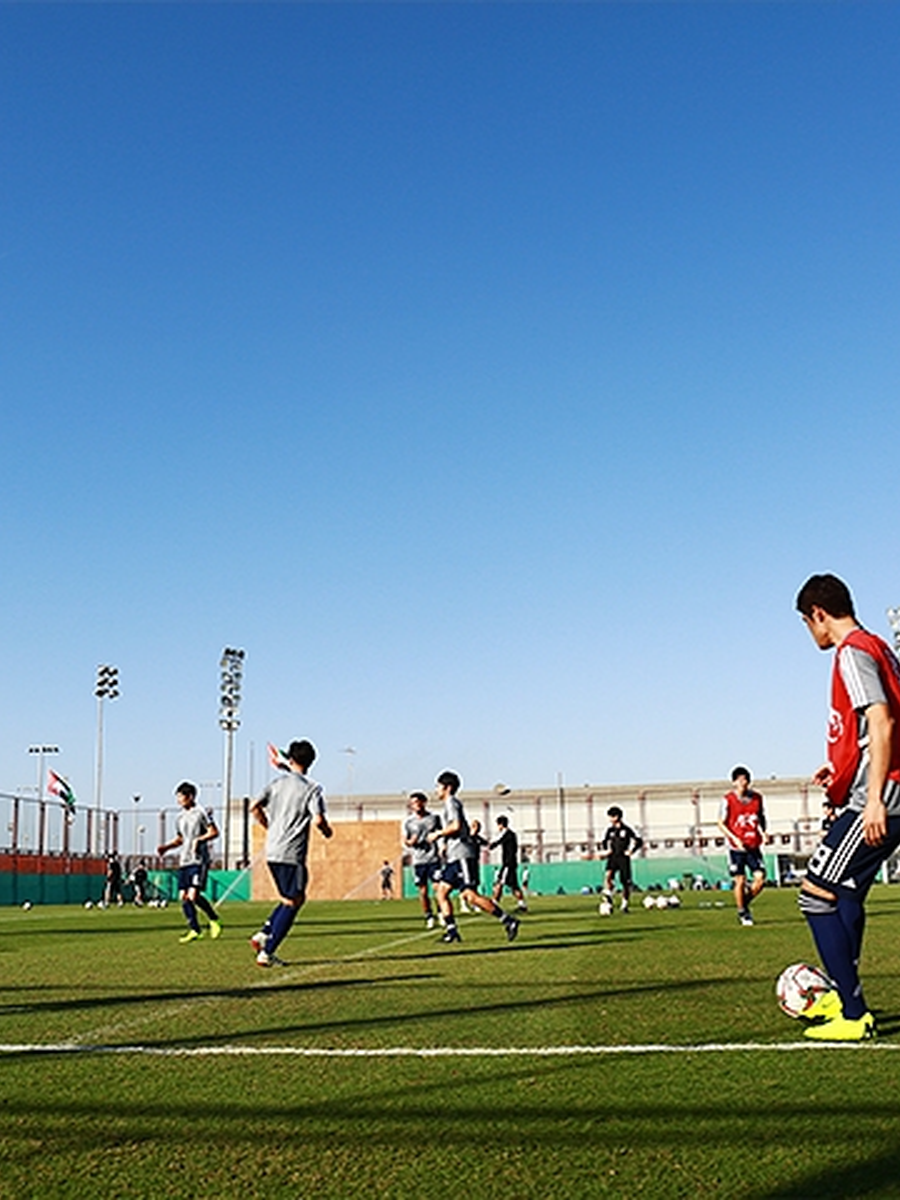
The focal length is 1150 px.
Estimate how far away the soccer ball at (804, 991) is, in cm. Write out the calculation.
Opposite edges: (774, 991), (834, 991)
True size ≈ 30.2 cm
Size in pixels = 834 - 774 = 60 px
Distance = focal length · true size / size in pixels = 1150 · 30.2 / 60 = 578.8 cm
